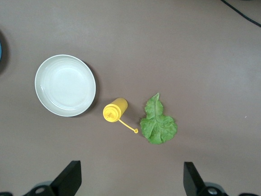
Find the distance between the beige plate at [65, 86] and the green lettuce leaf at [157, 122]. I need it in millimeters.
I'd say 326 mm.
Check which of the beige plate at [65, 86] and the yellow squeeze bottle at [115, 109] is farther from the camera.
Farther: the beige plate
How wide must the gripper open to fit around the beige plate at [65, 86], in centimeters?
It measures about 19.8 cm.
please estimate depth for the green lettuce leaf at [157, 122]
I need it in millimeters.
Approximately 574 mm.
